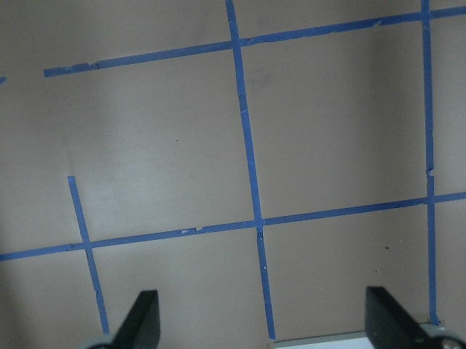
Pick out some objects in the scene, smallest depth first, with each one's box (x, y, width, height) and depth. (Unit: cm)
- blue tape strip: [430, 6, 36, 13]; 41.7 cm
- blue tape strip: [241, 12, 183, 35]; 42.1 cm
- blue tape strip: [421, 0, 18, 325]; 43.1 cm
- blue tape strip: [44, 41, 188, 37]; 43.2 cm
- blue tape strip: [226, 0, 50, 340]; 43.8 cm
- blue tape strip: [435, 192, 31, 11]; 46.5 cm
- blue tape strip: [0, 243, 84, 18]; 48.5 cm

